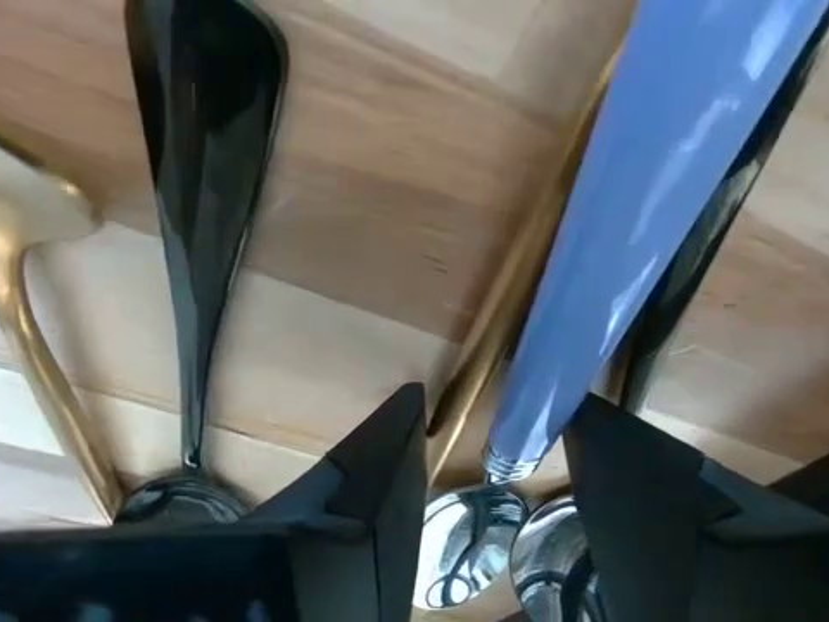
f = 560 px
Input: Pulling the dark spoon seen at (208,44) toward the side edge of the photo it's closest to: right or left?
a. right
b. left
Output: b
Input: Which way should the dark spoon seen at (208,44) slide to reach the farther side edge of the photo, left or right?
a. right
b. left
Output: a
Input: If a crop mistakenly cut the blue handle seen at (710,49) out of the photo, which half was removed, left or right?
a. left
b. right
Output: b
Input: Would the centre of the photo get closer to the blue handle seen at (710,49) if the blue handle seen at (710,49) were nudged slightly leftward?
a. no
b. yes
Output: b
